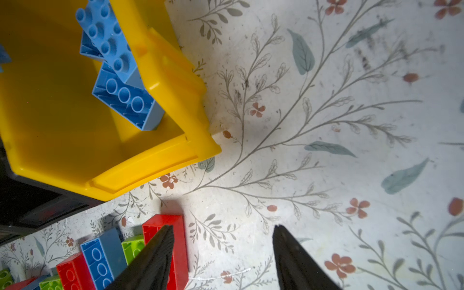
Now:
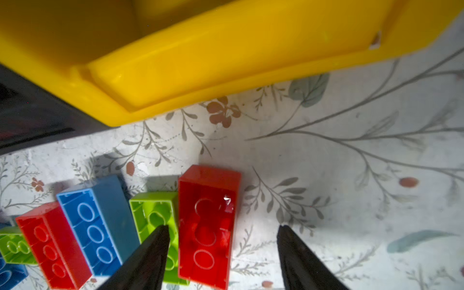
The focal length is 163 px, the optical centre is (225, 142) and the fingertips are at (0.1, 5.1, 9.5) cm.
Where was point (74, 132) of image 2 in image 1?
[89, 206]
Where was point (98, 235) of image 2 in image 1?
[103, 270]
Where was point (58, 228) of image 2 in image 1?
[80, 269]
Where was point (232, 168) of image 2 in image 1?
[178, 213]
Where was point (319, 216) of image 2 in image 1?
[233, 238]
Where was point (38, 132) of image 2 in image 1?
[71, 208]
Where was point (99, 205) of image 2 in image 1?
[103, 248]
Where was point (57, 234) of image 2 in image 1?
[80, 274]
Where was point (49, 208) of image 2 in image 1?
[75, 256]
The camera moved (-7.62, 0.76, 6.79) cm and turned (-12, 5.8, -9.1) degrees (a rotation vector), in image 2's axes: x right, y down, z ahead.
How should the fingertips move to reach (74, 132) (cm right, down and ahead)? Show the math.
In image 1: (89, 206)
Lens distortion: small, but non-square pixels can throw off triangulation
Depth: about 7.8 cm
Right of the camera = (x - centre x) * depth / focal length = (74 - 225) * 7.8 / 163 = -7.2 cm
Down from the camera = (y - centre y) * depth / focal length = (132 - 142) * 7.8 / 163 = -0.5 cm
From the fingertips = (right, down, depth) - fingertips = (-7.2, -0.5, 7.8) - (0.1, 5.1, 9.5) = (-7.3, -5.6, -1.7) cm
Is that point where the fingertips would close? no
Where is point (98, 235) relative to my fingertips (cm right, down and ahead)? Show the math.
In image 1: (103, 270)
Lens distortion: small, but non-square pixels can throw off triangulation
Depth: about 11.5 cm
Right of the camera: about -9.0 cm
Down from the camera: about 6.2 cm
From the fingertips = (right, down, depth) - fingertips = (-9.0, 6.2, 11.5) - (0.1, 5.1, 9.5) = (-9.1, 1.1, 2.0) cm
Is that point where the fingertips would close? no
